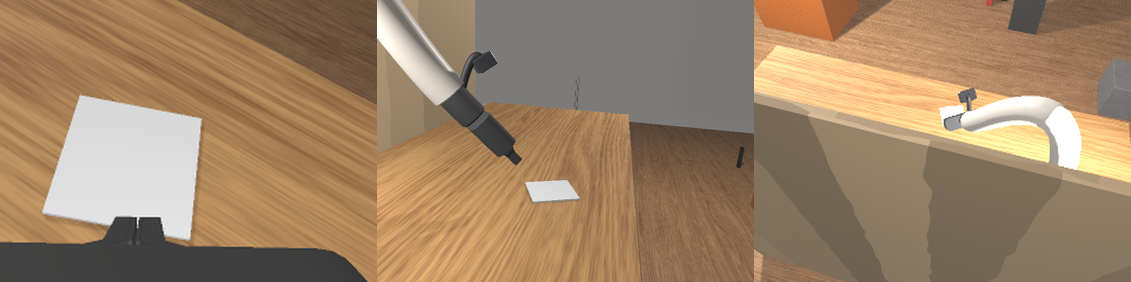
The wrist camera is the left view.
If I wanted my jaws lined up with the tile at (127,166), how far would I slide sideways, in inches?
Left 0.5 in
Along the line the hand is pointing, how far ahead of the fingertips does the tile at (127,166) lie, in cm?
9.2 cm
